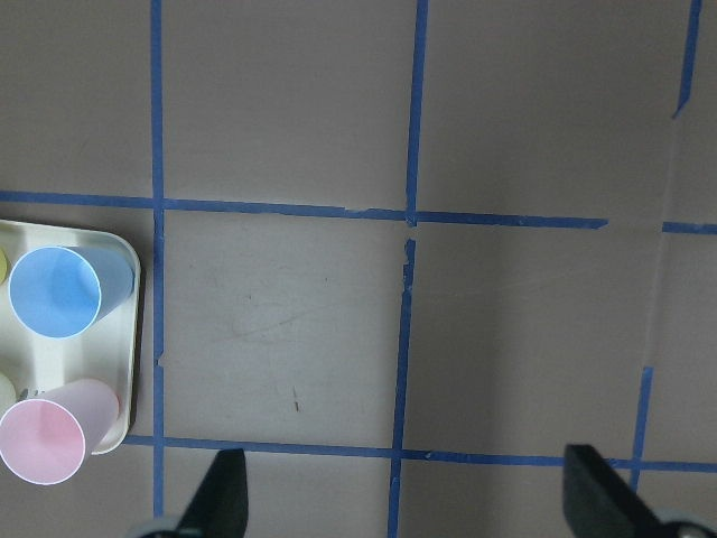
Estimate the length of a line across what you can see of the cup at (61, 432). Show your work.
True size ≈ 7.2 cm
Edge pixels: (46, 393), (76, 471)
Size in the image = √((76 − 46)² + (471 − 393)²) = 84 px
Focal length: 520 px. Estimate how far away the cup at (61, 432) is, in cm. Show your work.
Depth = focal length × true size / size in the image = 520 × 7.2 / 84 = 44.6 cm
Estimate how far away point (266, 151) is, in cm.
48.5
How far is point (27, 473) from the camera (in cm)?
44.4
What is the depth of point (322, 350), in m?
0.511
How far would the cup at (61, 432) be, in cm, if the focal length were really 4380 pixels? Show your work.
Depth = focal length × true size / size in the image = 4380 × 7.2 / 84 = 375.4 cm
